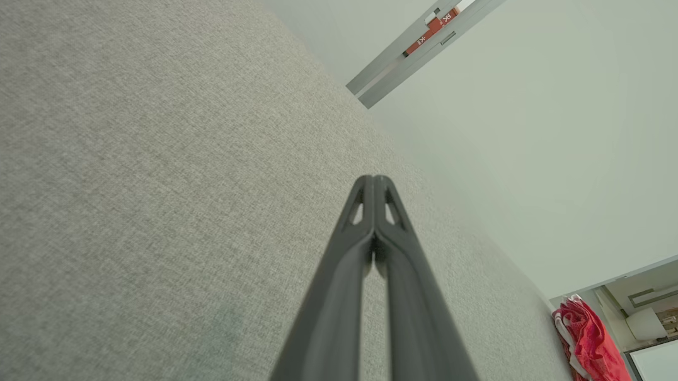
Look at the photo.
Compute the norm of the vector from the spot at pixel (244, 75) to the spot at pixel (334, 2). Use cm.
The Euclidean distance from the spot at pixel (244, 75) to the spot at pixel (334, 2) measures 43.9 cm.
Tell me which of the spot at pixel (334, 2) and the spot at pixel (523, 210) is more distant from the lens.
Of the two, the spot at pixel (334, 2) and the spot at pixel (523, 210), the farther is the spot at pixel (523, 210).
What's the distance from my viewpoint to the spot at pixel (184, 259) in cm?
Relative to the camera, the spot at pixel (184, 259) sits at a depth of 15.7 cm.
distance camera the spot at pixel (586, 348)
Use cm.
In this image, the depth of the spot at pixel (586, 348) is roughly 43.2 cm.
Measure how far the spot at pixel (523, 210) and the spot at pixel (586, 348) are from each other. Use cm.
Measured point to point, the spot at pixel (523, 210) and the spot at pixel (586, 348) are 45.9 cm apart.
